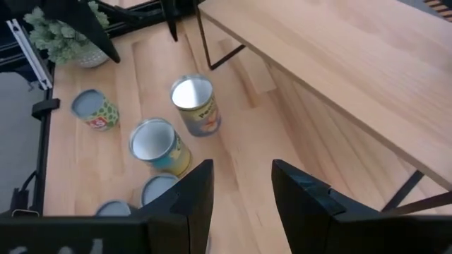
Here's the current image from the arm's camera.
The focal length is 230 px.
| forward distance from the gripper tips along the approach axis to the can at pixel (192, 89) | 26 centimeters |
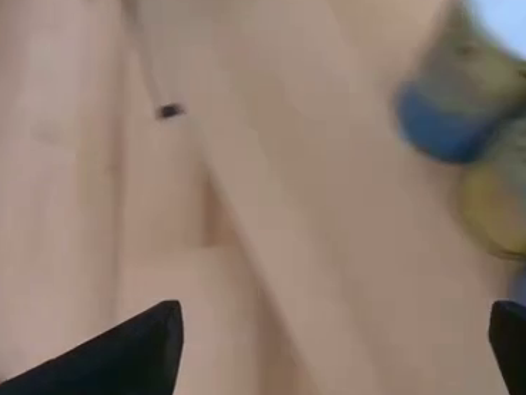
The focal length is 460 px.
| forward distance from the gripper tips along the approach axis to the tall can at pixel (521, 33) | 13 centimeters |
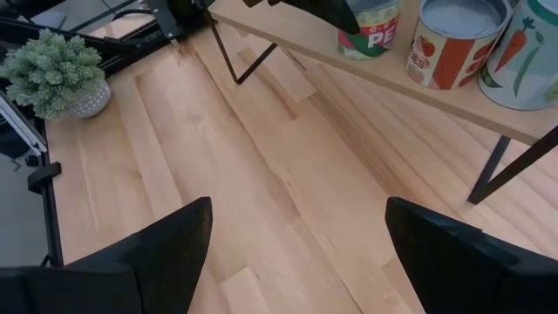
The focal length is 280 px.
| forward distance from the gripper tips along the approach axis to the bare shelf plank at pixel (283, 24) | 28 centimeters |
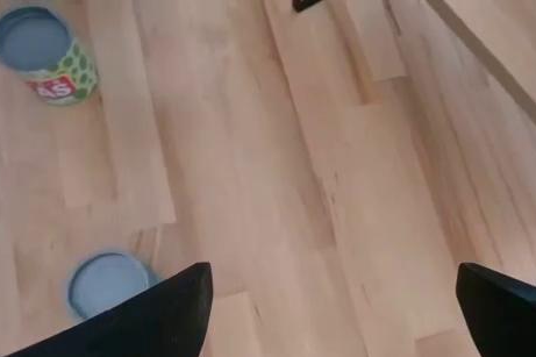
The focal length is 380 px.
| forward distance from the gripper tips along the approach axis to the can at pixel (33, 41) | 25 centimeters |
